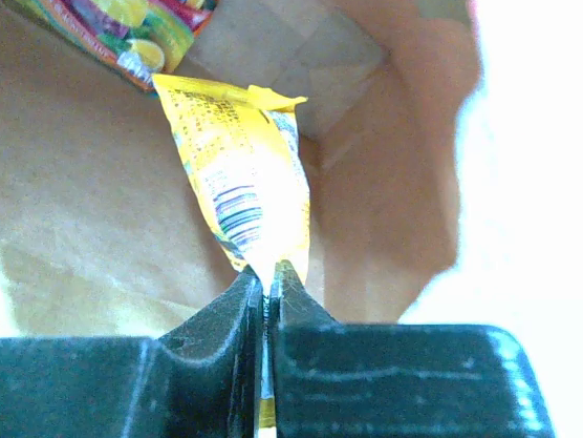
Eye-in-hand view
what is distance of pixel <177, 26> to the camera Answer: 32.2 cm
In terms of distance to the camera, which is greater: pixel <25, 122> or the yellow packet near <244, 178>? Answer: Pixel <25, 122>
How far away from the viewer does pixel <297, 7> sit? Answer: 33.8 cm
From the camera, how far is pixel <43, 400>? Answer: 3.1 cm
distance from camera to pixel <21, 81>? Answer: 26.9 cm
Depth reading at pixel <55, 53>? Answer: 28.9 cm
